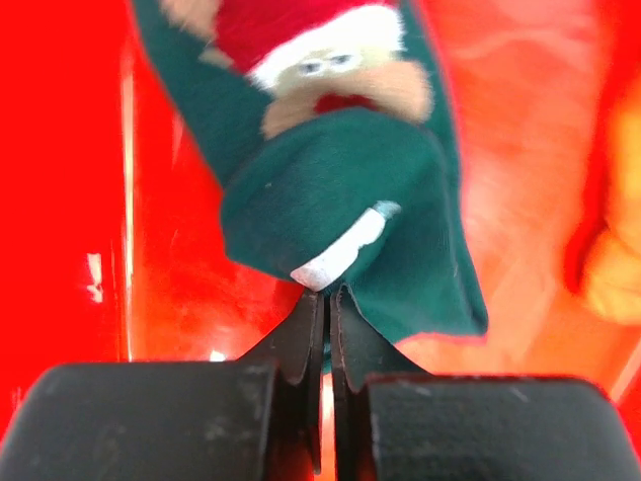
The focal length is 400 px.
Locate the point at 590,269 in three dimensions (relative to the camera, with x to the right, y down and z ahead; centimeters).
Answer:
(11.6, 1.3, 16.7)

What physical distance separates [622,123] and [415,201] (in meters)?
0.081

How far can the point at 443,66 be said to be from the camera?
13.6 cm

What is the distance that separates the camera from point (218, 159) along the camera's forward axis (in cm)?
13.8

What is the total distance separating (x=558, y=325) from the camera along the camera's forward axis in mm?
191

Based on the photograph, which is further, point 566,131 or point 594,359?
point 594,359

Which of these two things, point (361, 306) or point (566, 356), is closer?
point (361, 306)

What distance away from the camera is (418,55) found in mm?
127

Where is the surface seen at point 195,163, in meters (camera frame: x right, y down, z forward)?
(-0.044, -0.027, 0.140)

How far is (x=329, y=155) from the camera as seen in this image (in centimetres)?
12.7

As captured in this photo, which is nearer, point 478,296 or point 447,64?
point 447,64

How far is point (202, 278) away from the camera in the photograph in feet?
0.527

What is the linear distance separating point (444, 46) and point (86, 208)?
139 mm

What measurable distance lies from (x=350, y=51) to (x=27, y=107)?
10.6 centimetres

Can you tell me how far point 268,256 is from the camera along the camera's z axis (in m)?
0.137

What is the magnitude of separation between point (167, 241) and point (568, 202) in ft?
0.537

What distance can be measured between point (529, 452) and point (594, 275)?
0.562 ft

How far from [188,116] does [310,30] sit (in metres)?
0.048

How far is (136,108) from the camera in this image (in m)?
0.131

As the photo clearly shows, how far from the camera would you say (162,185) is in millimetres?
142

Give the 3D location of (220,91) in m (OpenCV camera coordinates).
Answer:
(-0.033, -0.048, 0.129)
